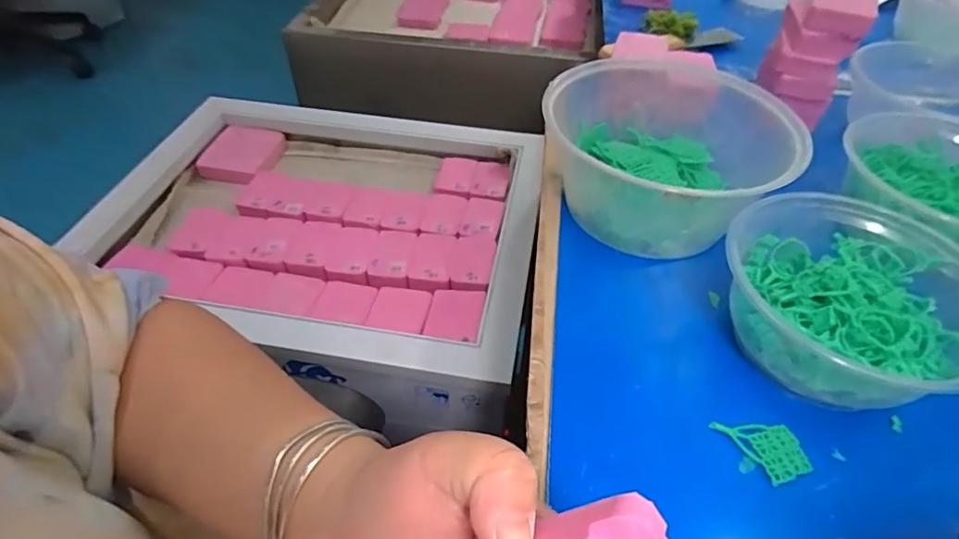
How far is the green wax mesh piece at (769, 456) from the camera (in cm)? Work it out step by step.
Edges: (713, 422), (782, 484)
Actual size ≈ 4.7 cm
Size in the image = √((782 − 713)² + (484 − 422)²) = 93 px
Focal length ≈ 540 px
Distance from the camera = focal length × actual size ÷ size in the image = 540 × 4.7 ÷ 93 = 27.3 cm
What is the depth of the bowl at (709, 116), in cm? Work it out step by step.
Edges: (552, 154), (813, 154)
Actual size ≈ 18.7 cm
Size in the image = 813 − 552 = 261 px
Distance from the camera = focal length × actual size ÷ size in the image = 540 × 18.7 ÷ 261 = 38.7 cm
